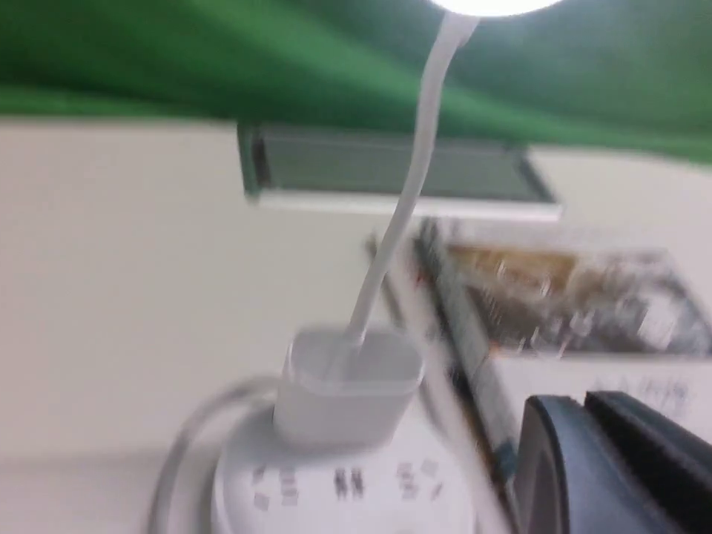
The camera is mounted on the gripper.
Depth to the lamp at x=351, y=401, please. Give it in cm.
=> 31.6 cm
Out of point x=541, y=27 and point x=266, y=493, which is closer in?
=> point x=266, y=493
